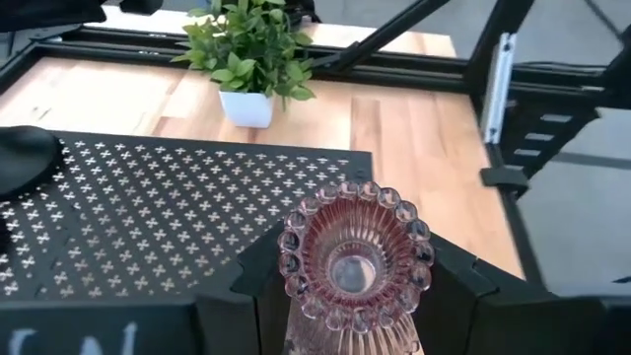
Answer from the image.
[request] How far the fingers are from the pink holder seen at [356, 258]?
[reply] Estimated at 20 mm.
